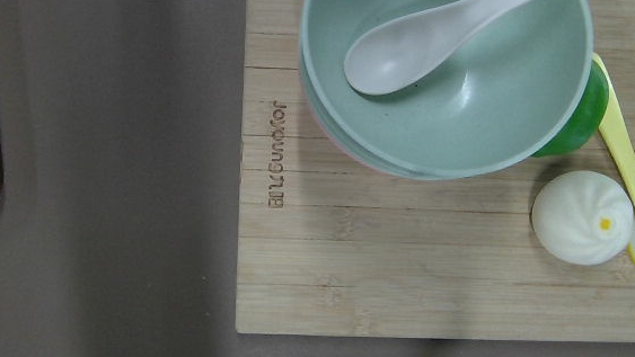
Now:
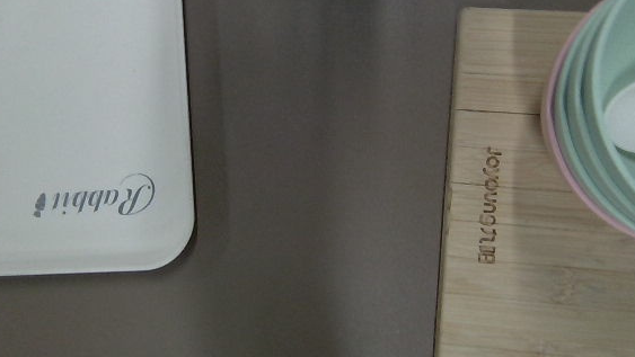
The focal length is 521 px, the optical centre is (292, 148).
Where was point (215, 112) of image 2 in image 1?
[17, 75]
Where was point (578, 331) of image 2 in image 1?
[358, 264]
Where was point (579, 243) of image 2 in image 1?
[356, 185]
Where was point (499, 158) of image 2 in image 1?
[284, 110]
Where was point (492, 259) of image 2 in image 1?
[281, 203]
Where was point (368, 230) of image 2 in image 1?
[170, 183]
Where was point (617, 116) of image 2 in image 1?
[355, 62]
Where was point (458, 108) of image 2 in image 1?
[246, 65]
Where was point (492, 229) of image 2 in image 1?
[280, 176]
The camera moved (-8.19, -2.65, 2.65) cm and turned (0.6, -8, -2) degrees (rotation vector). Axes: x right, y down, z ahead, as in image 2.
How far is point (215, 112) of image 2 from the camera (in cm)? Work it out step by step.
In image 1: (17, 75)
Lens distortion: small
Without the rotation = (17, 75) rotated by (-0.6, 8, 2) degrees = (107, 77)
Disparity in x = 107 - 215 = -108 px
Pixels from centre = 107 - 292 = -185 px
Depth = (focal length · move right - pixels from centre · move ahead) / disparity = (521 · (-8.19) - (-185) · 2.65) / (-108) = (-4266.99 - (-490.25)) / (-108) = -3776.74 / (-108) = 35.0 cm
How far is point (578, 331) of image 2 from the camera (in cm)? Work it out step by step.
In image 1: (358, 264)
Lens distortion: small
Without the rotation = (358, 264) rotated by (-0.6, 8, 2) degrees = (430, 277)
Disparity in x = 430 - 578 = -148 px
Pixels from centre = 430 - 292 = 138 px
Depth = (focal length · move right - pixels from centre · move ahead) / disparity = (521 · (-8.19) - 138 · 2.65) / (-148) = (-4266.99 - 365.7) / (-148) = -4632.69 / (-148) = 31.3 cm
